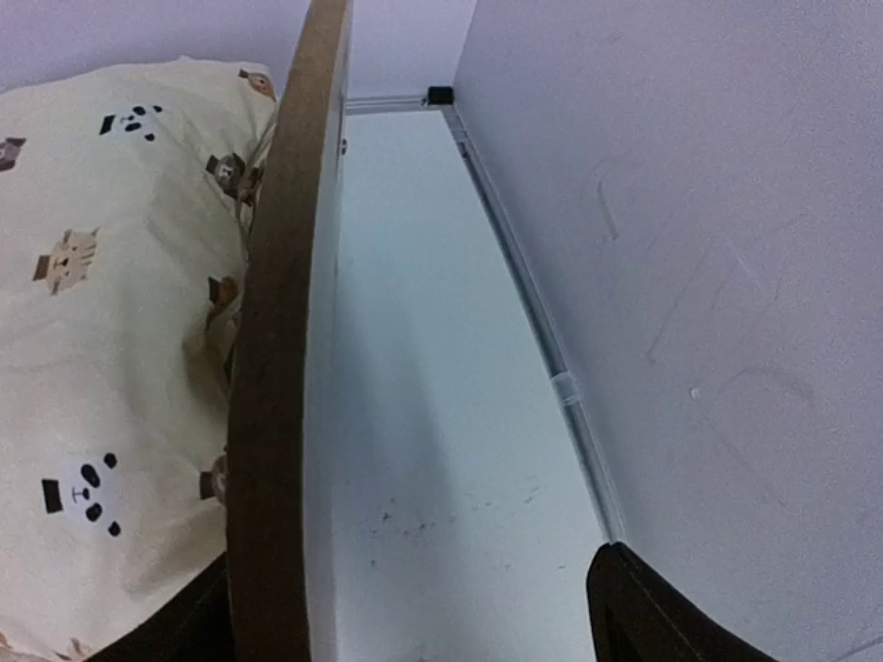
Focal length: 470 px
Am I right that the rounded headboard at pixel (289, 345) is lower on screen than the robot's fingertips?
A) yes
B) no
B) no
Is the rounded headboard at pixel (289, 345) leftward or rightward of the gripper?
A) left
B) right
A) left
